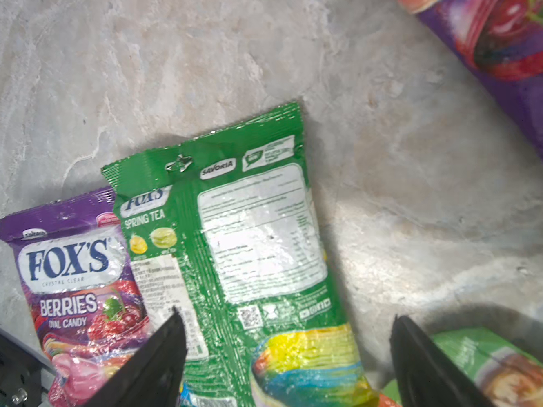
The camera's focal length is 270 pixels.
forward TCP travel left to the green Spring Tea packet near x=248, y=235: 5.2 cm.
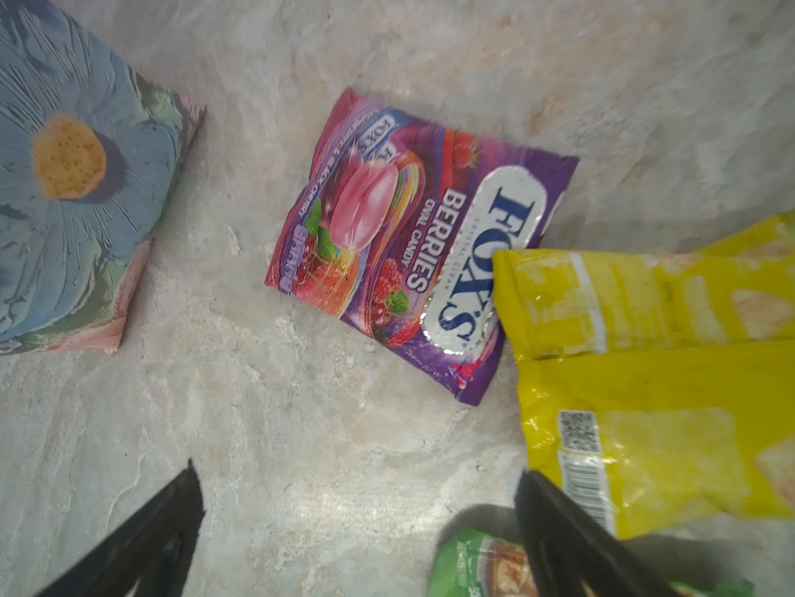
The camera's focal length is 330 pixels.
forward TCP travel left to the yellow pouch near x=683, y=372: 4.3 cm.
